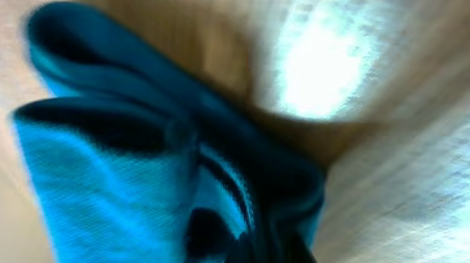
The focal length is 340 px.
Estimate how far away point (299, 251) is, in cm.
7.6
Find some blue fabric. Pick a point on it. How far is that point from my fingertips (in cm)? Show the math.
Where the fingertips would meet: pixel (275, 246), depth ≈ 9.5 cm
Blue fabric: pixel (162, 176), depth ≈ 8.0 cm
Ahead = object depth - fingertip depth = 8.0 - 9.5 = -1.5 cm
Right of the fingertips ≈ -2.7 cm
Down from the fingertips ≈ -2.2 cm
Straight-line distance = √(ahead² + right² + down²) = √((-1.5)² + (-2.7)² + (-2.2)²) = 3.8 cm
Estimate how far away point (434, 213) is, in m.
0.079
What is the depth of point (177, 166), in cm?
8.1
